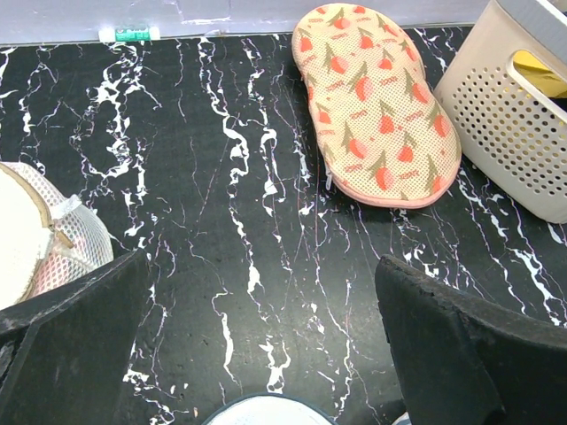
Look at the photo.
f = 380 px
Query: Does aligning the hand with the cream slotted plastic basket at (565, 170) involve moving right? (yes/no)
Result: yes
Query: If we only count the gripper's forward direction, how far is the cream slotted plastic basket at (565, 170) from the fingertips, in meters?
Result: 0.209 meters
